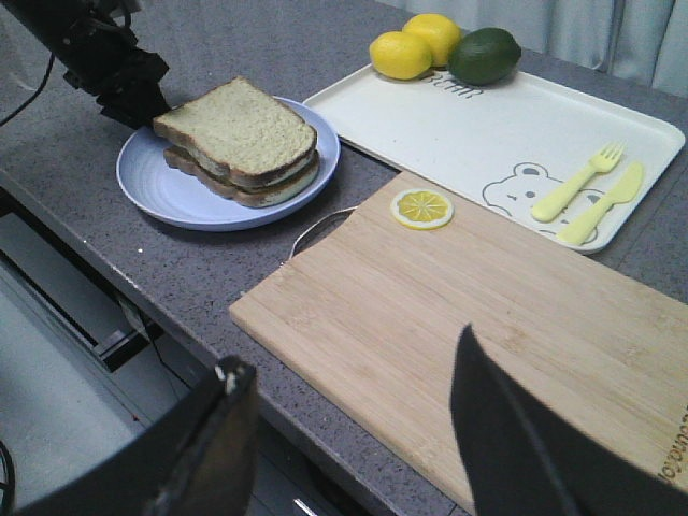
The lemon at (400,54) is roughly 3.1 inches across.
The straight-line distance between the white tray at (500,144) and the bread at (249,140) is 11.0 inches.
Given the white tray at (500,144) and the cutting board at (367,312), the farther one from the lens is the white tray.
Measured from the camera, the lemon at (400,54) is 26.3 inches away.
